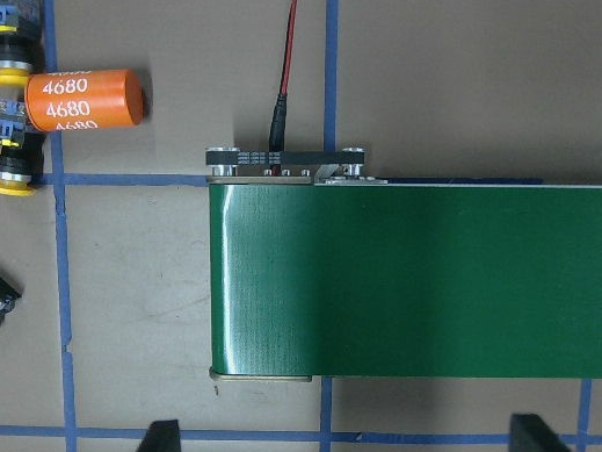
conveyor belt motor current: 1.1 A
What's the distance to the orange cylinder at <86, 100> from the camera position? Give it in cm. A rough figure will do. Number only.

43

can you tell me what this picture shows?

it's a top-down view of a green conveyor belt on a greyish surface marked with blue tape lines, with an orange cylinder and some black, blue and yellow parts off to the left.

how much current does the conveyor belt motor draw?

the conveyor belt motor draws 1.1 A.

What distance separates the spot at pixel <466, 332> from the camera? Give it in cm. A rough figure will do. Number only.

41

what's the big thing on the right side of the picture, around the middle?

it's a conveyor belt with a green surface.

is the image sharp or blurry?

it's mostly sharp, though the dark gripper tips at the bottom edge look a bit soft.

